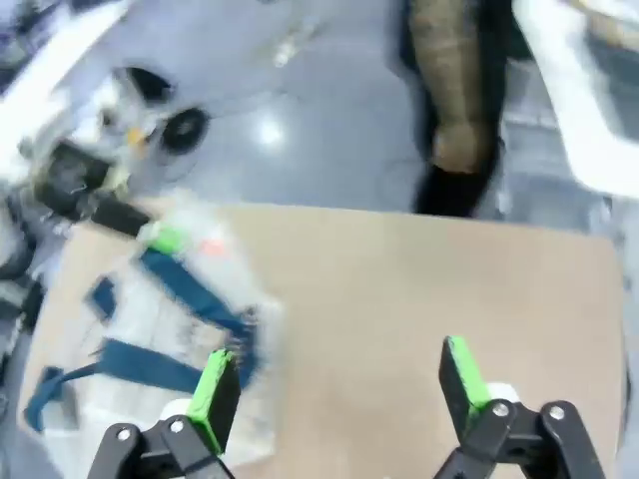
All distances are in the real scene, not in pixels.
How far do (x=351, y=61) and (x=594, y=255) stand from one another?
2227 millimetres

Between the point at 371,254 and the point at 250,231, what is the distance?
0.721 feet

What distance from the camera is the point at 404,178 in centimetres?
170.3

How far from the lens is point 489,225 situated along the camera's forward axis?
0.509m

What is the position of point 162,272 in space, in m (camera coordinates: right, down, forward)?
(-0.164, 0.026, 0.341)

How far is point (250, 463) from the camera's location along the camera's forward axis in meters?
0.459

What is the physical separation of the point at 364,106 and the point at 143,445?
2.139m

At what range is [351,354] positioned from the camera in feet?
1.623

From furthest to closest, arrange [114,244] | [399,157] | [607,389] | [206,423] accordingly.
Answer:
[399,157]
[114,244]
[607,389]
[206,423]

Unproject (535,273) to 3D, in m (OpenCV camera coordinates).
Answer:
(0.317, 0.041, 0.481)

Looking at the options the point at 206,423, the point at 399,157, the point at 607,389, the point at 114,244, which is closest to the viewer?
the point at 206,423

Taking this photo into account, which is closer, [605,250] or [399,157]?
[605,250]

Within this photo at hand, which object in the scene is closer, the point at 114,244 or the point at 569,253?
the point at 569,253

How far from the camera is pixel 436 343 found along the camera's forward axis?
0.483 m

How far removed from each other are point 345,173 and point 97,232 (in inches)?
50.10

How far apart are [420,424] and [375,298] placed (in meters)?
0.195

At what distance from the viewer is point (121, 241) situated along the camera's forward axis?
2.289ft

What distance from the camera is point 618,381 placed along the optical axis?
393 mm

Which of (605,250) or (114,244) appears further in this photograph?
(114,244)

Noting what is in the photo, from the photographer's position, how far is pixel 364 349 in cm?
49.4

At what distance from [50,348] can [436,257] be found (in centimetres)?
77.1

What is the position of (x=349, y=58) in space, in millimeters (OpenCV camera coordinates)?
(177, -1313, 2289)

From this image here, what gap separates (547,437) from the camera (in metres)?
0.070
